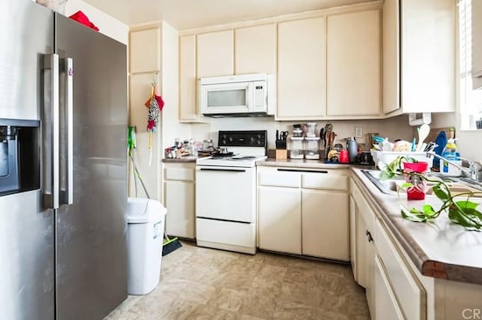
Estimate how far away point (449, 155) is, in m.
1.63
